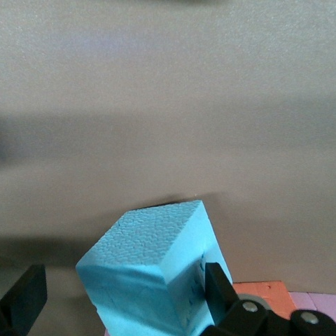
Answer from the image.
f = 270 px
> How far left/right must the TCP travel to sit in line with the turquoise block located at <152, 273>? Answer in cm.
1.4 cm right
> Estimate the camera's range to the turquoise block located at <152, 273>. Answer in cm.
12.7 cm
